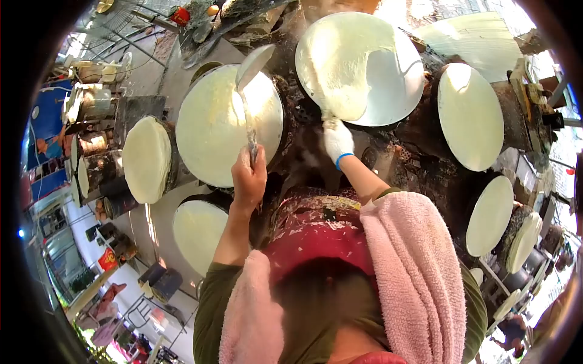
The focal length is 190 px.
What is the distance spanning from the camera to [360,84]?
1.387 ft

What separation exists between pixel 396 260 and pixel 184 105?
2.280ft

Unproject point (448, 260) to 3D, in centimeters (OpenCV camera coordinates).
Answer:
(17.5, 8.1, 16.6)

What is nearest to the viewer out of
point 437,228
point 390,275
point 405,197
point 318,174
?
point 390,275

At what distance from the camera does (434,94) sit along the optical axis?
1.392 feet

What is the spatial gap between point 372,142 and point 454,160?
0.785 meters

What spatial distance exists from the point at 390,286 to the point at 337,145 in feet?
1.084

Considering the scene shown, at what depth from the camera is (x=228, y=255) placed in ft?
1.119

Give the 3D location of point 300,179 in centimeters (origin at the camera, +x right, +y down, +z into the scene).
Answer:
(-2.5, -10.2, 131.9)

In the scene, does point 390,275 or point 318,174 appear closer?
point 390,275

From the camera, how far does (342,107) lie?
44.5cm

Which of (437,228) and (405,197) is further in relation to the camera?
(405,197)

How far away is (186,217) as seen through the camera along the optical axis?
0.613 m

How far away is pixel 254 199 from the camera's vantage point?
32.7 centimetres

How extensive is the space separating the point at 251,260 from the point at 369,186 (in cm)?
28.3

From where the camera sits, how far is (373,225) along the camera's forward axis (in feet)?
0.923

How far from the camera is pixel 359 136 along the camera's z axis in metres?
1.190

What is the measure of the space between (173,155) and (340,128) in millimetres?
650

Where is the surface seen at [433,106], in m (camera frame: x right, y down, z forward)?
(0.419, -0.284, 0.450)

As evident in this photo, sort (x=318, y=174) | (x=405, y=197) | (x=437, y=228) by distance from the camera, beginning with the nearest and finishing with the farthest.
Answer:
(x=437, y=228), (x=405, y=197), (x=318, y=174)

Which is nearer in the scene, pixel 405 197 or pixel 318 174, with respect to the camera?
pixel 405 197

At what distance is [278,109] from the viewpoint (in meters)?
0.470

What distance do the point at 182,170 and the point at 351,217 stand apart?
738 mm
